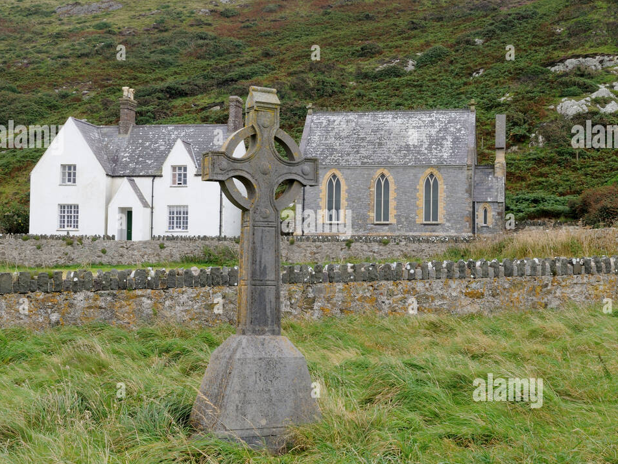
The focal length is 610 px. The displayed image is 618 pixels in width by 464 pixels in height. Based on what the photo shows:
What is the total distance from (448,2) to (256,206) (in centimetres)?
8225

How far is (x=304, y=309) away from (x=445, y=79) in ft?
159

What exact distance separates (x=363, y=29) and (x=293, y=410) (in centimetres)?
7366

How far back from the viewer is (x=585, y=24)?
60.1 metres

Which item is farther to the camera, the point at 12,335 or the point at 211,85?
the point at 211,85

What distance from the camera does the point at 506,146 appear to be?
43.4 meters

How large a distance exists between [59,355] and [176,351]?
155 centimetres

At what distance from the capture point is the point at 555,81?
50.2m

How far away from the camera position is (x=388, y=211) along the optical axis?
3488 cm

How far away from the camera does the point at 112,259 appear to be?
27348mm

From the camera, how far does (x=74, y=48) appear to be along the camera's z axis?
72800 millimetres

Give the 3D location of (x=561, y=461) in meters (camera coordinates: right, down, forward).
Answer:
(1.88, 1.70, 4.47)

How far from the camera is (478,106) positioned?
49.4m

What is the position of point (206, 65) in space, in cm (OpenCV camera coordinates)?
(-1114, -1811, 6749)

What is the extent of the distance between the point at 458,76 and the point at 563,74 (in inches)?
369

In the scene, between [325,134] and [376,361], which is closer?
[376,361]

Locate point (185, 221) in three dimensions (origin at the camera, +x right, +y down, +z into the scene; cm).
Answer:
(-684, -57, 3419)

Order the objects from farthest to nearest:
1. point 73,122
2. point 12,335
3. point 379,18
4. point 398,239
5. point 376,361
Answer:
point 379,18, point 73,122, point 398,239, point 12,335, point 376,361

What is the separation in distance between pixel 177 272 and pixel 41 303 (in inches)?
97.0

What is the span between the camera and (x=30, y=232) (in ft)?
110

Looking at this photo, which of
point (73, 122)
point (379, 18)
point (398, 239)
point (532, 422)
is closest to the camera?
point (532, 422)

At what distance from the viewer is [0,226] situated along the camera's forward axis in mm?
32418

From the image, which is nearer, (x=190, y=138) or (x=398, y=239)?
(x=398, y=239)
